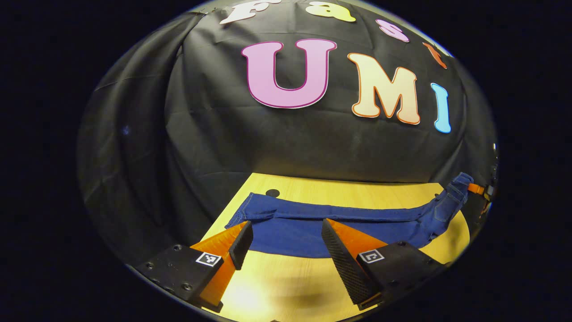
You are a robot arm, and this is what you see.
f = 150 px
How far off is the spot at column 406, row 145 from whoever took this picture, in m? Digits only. 0.432
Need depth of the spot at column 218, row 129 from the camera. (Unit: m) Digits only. 0.543
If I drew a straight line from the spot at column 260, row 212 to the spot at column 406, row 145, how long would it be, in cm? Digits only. 63.3
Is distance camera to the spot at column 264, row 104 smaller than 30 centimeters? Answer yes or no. No.
